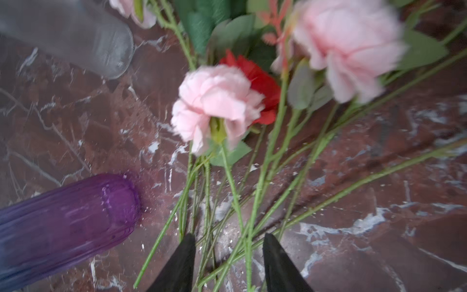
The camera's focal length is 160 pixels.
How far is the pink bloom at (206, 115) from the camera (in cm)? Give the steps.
Actual span ≈ 6.9 cm
Opposite edges: (185, 141), (242, 72)
Apparent span = √((242 − 185)² + (141 − 72)²) = 89 px
Distance = focal length × actual span / apparent span = 160 × 6.9 / 89 = 12.4 cm
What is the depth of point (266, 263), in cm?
9.1
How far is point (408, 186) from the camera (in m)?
0.164
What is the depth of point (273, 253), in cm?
7.6
